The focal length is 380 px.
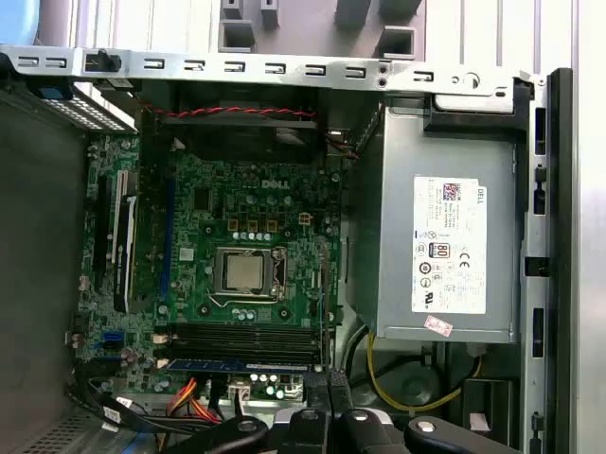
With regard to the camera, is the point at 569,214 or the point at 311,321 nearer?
the point at 569,214

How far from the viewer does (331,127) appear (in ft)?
0.985

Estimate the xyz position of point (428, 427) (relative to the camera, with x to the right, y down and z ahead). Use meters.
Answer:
(0.034, 0.053, 0.100)

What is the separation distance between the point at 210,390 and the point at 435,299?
0.720 ft

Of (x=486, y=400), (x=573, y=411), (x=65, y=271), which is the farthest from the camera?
(x=65, y=271)

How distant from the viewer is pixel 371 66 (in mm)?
205

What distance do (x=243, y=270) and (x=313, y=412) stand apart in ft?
0.805

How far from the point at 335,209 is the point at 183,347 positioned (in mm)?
190

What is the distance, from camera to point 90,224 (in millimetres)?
354

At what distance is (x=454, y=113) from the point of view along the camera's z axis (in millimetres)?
208

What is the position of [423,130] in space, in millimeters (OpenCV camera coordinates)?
(71, -58, 218)

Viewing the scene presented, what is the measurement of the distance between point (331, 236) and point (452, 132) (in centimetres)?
16.4

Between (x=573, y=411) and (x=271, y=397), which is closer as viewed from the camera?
(x=573, y=411)

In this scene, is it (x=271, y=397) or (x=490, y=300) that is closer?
(x=490, y=300)

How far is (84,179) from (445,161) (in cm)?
32.2

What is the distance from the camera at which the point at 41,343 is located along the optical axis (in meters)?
0.306

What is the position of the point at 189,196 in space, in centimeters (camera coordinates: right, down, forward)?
(-10.6, -3.3, 35.8)

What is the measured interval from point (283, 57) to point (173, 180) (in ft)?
0.642

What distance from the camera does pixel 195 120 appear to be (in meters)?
0.216

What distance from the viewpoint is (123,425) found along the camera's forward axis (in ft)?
0.912

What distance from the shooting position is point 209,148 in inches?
10.95

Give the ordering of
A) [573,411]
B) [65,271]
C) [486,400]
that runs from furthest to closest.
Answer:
[65,271]
[486,400]
[573,411]

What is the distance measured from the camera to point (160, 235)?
0.331 metres
